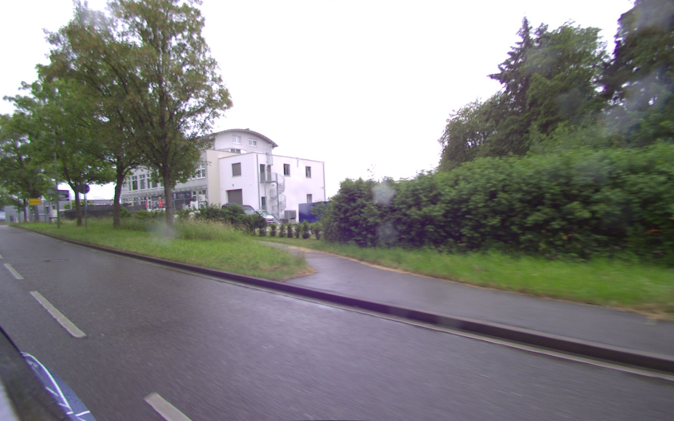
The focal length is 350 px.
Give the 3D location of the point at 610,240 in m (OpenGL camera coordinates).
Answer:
(6.37, -0.69, -8.01)

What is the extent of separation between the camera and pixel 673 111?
51.7ft

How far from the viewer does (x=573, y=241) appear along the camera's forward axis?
8.60 metres

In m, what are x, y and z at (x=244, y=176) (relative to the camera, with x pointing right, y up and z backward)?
(-11.76, 4.32, -47.10)

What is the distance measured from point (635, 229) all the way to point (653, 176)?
3.94 feet

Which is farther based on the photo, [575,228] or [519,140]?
[519,140]

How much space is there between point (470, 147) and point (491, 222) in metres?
51.4

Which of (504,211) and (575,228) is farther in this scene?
(504,211)

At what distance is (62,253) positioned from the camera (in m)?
13.7

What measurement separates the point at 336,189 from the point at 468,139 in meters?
48.6

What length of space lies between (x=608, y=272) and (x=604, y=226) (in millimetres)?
3122

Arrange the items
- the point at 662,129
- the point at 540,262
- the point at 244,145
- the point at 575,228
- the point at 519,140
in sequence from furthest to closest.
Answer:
1. the point at 244,145
2. the point at 519,140
3. the point at 662,129
4. the point at 575,228
5. the point at 540,262

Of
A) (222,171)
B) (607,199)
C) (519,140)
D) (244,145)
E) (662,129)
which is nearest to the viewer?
(607,199)

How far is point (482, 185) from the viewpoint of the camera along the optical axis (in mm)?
9492

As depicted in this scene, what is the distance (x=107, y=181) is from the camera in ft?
102

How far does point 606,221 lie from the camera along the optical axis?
8.07 m

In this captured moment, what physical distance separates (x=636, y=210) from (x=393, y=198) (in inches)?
243

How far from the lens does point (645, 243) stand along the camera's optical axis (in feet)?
24.8

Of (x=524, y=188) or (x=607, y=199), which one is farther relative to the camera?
(x=524, y=188)

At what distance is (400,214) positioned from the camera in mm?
11043

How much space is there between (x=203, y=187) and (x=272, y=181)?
974cm

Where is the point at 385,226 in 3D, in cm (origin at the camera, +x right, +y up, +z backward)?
(178, -55, -1156)

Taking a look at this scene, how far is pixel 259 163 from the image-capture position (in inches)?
1839
